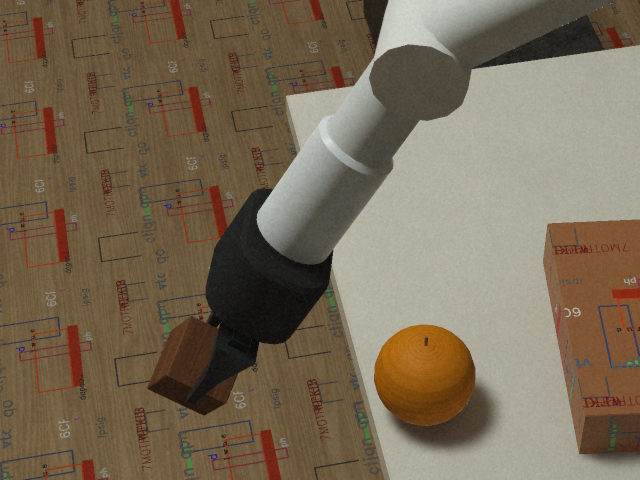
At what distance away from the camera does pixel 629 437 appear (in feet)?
4.123

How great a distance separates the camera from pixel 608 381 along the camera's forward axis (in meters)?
1.257

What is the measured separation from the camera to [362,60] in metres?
2.851

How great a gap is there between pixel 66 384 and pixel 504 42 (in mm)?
1653

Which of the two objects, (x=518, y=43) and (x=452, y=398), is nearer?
(x=518, y=43)

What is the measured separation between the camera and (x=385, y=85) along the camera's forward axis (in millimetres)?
837

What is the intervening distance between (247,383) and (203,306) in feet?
0.555

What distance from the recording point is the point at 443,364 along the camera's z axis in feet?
4.089

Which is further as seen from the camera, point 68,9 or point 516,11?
point 68,9

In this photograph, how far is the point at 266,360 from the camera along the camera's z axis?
7.796ft

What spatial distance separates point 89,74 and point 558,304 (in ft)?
5.442

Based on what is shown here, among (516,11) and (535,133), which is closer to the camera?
(516,11)

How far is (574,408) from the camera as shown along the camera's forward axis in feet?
4.207

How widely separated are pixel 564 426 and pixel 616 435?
2.01 inches

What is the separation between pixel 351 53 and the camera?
9.400 ft

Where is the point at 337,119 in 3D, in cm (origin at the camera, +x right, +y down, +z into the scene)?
(1.0, -6.7, 87.5)

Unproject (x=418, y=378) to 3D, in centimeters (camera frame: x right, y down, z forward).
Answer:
(7.7, 10.9, 124.3)
